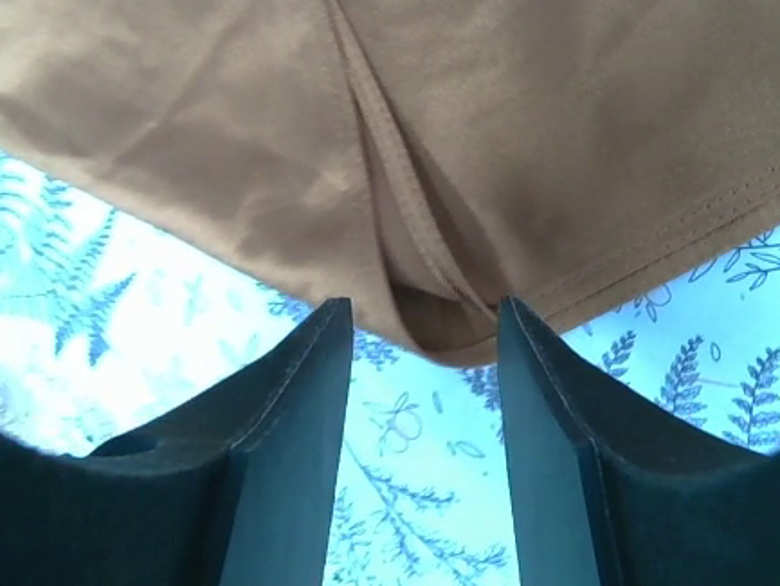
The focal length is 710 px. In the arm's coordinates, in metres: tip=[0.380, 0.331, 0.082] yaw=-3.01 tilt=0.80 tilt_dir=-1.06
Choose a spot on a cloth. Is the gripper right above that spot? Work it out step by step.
Cloth: at (431, 51)
Spot straight below the gripper: (503, 259)
Error right in the picture ≈ -0.022 m
Error up in the picture ≈ 0.060 m
Picture right, in the arm's axes = (cos(yaw), sin(yaw)) = (cos(-3.01), sin(-3.01)) = (-0.991, -0.131)
Picture up, in the arm's axes = (-sin(yaw), cos(yaw)) = (0.131, -0.991)
Move = error right * picture right + error up * picture up = -0.022 * (-0.991, -0.131) + 0.060 * (0.131, -0.991) = (0.030, -0.057) m
Goal = tip + move = (0.380, 0.331) + (0.030, -0.057) = (0.410, 0.274) m
Length of the move = sqrt(0.030^2 + (-0.057)^2) = 0.064 m
Lined up (within 0.02 m)? 0.064 >= 0.02, so no
